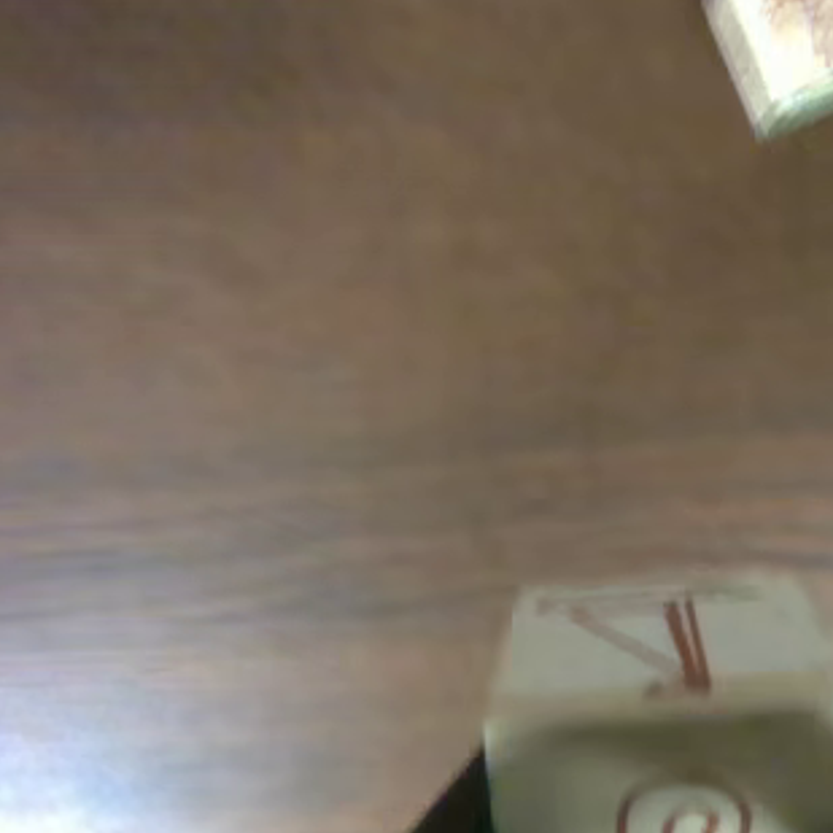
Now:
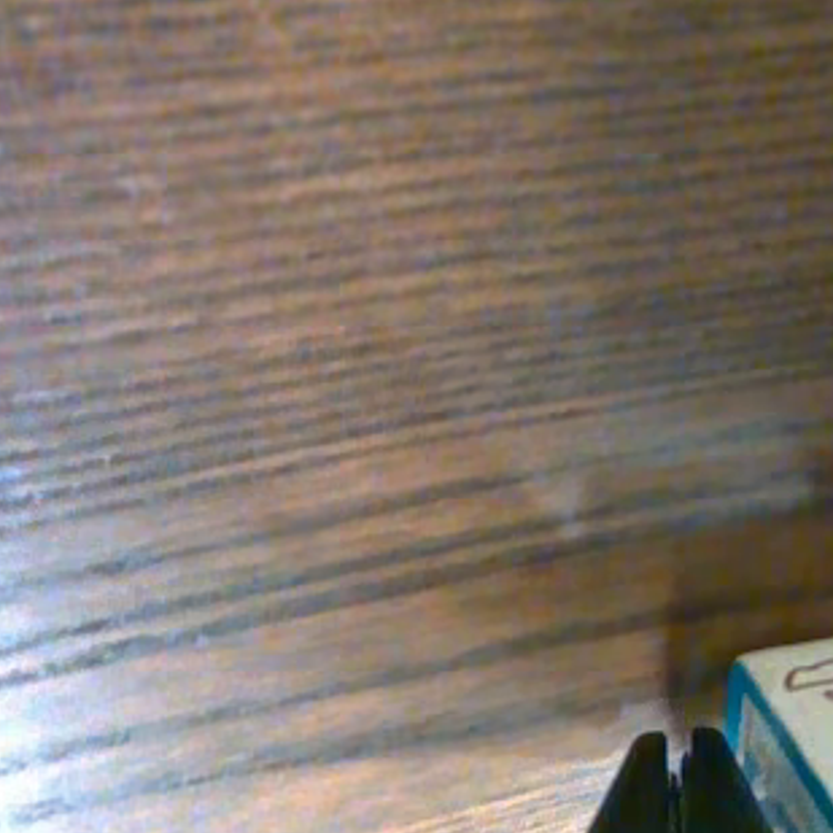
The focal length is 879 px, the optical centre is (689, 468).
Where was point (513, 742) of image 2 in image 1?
out of view
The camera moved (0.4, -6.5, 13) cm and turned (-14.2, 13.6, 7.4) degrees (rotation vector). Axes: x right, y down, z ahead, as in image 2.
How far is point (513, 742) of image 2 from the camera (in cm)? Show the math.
In image 1: out of view, so can't triangulate
Depth ≈ 9.8 cm
